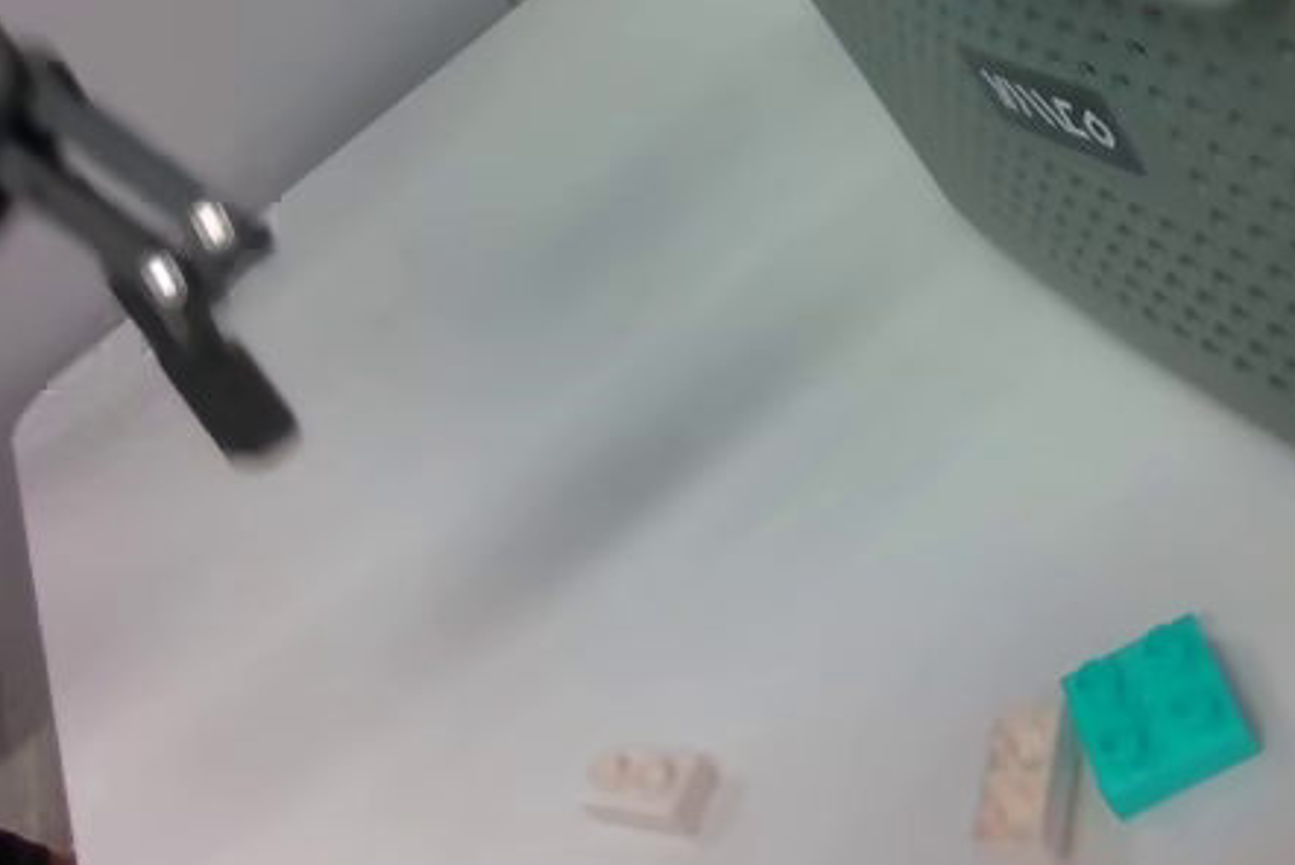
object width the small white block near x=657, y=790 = 1.8 centimeters
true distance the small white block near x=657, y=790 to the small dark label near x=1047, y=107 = 19.3 centimeters
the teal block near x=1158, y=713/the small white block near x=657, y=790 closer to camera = the teal block
